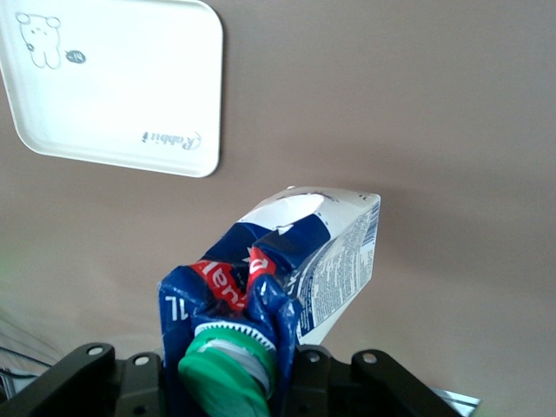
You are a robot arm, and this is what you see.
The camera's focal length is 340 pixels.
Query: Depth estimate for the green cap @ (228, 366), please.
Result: 10.1 cm
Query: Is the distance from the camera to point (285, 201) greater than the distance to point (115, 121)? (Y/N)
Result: N
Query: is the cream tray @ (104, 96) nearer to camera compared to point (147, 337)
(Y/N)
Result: Y
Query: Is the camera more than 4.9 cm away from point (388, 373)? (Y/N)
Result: Y
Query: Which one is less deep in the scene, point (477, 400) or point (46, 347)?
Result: point (477, 400)
